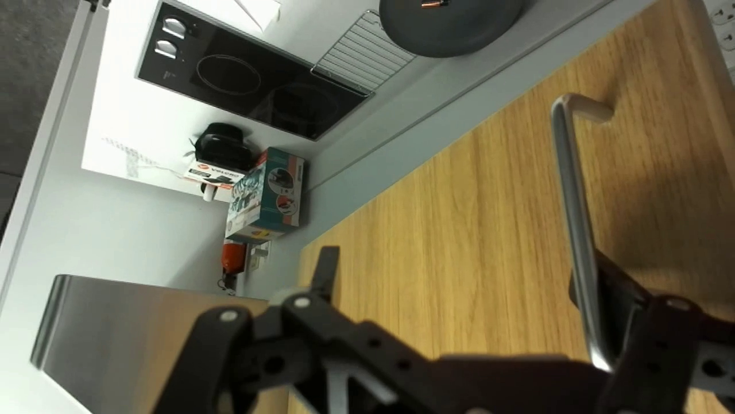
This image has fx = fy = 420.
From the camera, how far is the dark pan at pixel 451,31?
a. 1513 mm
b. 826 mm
b.
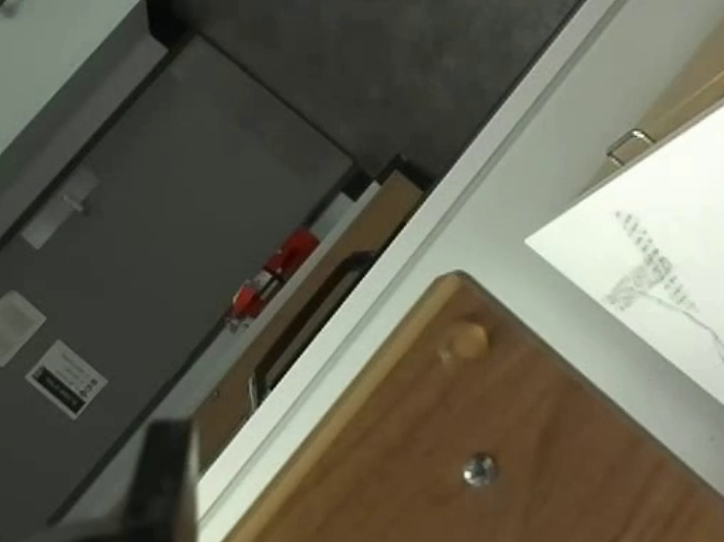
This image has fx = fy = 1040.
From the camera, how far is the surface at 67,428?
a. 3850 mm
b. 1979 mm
a.
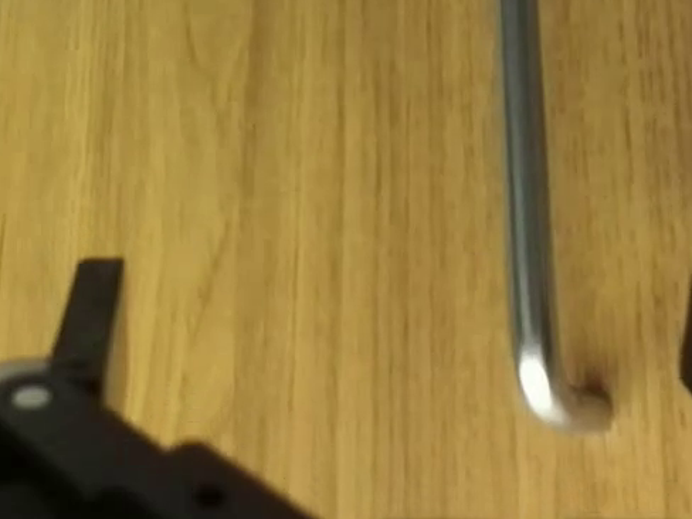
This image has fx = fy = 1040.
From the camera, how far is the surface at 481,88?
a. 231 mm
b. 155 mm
a.
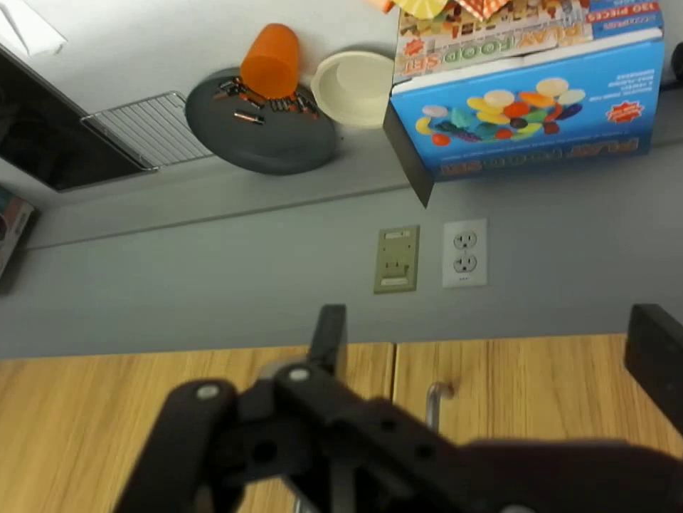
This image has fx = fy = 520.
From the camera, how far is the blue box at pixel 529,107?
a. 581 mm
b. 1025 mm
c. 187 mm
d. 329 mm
a.
